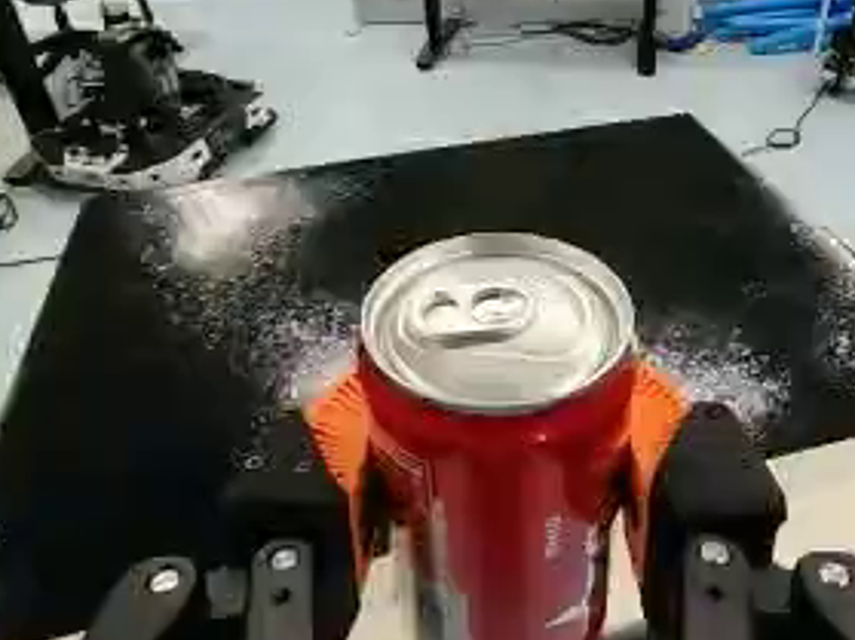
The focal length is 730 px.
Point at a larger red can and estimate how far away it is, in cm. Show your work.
Pixel: (494, 365)
Edge pixels: (378, 463), (620, 463)
Span in the image = 620 - 378 = 242 px
Physical span: about 4.9 cm
Distance from the camera = focal length * physical span / span in the image = 730 * 4.9 / 242 = 14.8 cm
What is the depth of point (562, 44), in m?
3.178
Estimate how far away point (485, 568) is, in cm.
15.2
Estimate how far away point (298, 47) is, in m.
3.216
